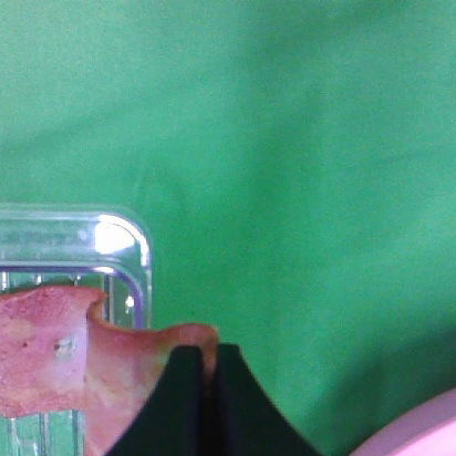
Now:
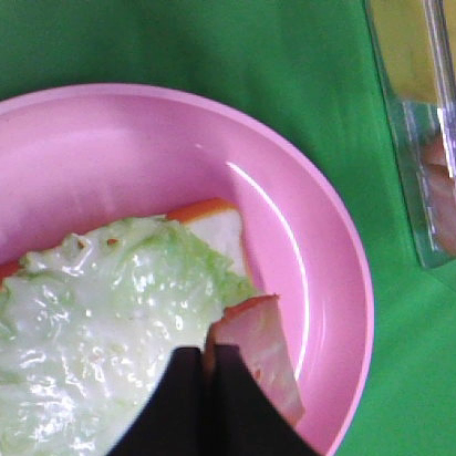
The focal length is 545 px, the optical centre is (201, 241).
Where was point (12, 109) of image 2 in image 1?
out of view
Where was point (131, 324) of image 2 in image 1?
out of view
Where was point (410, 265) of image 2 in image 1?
out of view
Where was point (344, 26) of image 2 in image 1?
out of view
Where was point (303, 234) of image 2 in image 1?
out of view
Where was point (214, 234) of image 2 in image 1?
out of view
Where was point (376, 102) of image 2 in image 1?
out of view
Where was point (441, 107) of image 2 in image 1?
out of view
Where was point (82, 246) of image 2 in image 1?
out of view
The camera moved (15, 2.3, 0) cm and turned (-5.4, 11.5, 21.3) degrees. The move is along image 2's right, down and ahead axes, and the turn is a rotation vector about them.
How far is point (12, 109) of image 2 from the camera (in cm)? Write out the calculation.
Same point in image 1: out of view, so can't triangulate
Estimated depth ≈ 17.0 cm
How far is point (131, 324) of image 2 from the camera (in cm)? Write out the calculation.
Same point in image 1: out of view, so can't triangulate
Estimated depth ≈ 20.5 cm
